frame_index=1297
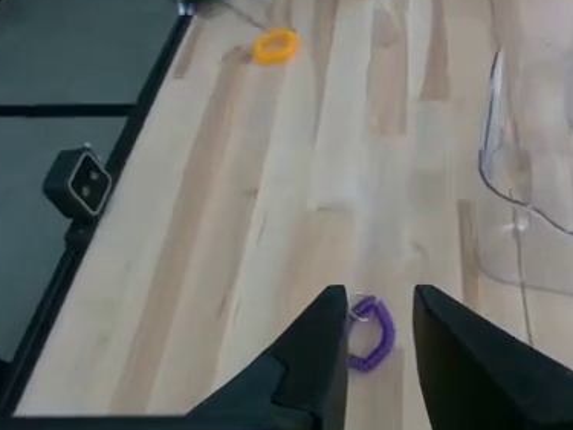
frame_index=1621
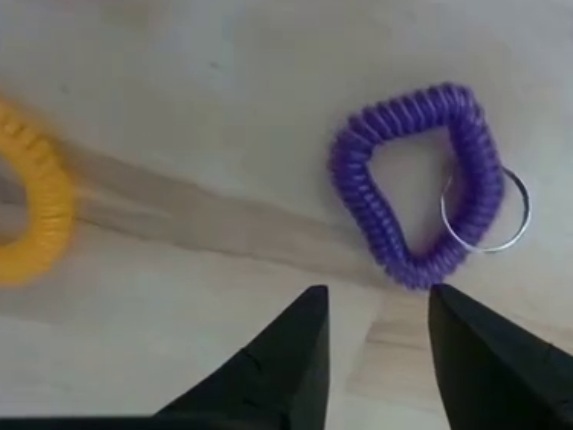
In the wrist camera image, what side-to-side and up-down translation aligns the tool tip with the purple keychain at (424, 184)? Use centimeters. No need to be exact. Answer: 1 right, 2 up
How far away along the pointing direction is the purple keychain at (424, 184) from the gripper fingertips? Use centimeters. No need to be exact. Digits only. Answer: 4
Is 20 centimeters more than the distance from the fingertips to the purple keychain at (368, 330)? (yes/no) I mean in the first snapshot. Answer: no
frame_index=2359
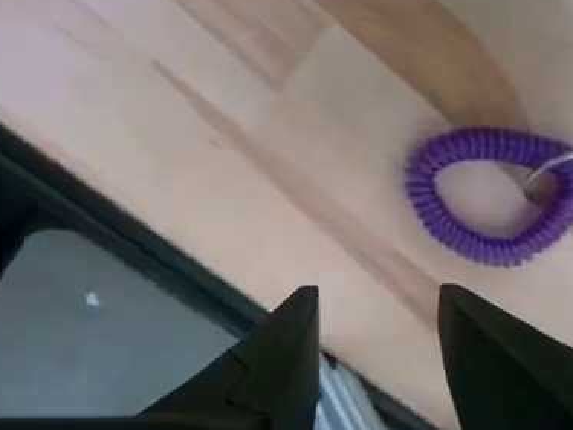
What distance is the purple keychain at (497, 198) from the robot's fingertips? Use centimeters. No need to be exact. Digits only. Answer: 7
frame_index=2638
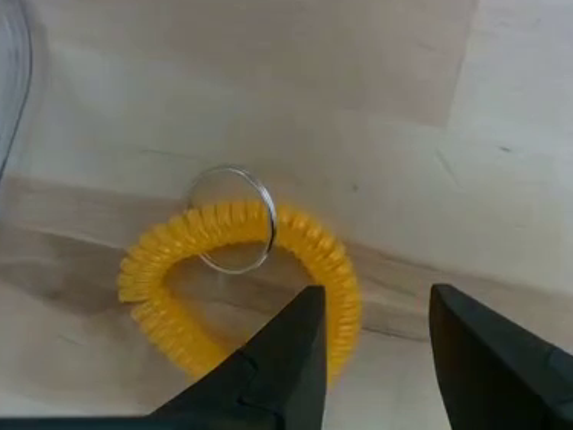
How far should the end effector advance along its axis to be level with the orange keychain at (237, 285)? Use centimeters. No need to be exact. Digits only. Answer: 1
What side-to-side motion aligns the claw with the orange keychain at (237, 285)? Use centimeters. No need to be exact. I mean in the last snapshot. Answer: 4 left
